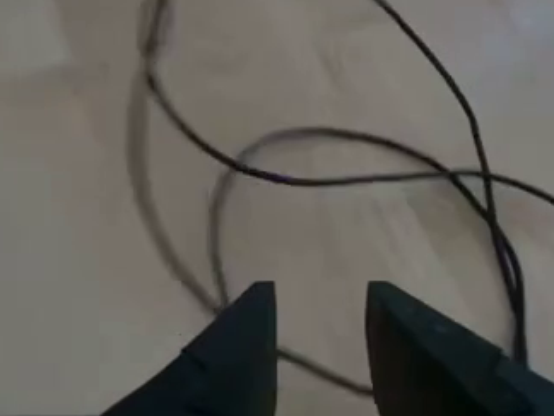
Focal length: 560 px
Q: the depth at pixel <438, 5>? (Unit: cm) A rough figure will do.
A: 23cm
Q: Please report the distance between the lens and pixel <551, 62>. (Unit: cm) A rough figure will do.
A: 22cm
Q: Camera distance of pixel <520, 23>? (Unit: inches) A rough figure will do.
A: 9in
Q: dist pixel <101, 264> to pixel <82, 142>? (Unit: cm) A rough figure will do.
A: 5cm
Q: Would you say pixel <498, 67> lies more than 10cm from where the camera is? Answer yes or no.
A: yes
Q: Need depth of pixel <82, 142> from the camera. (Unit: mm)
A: 189mm
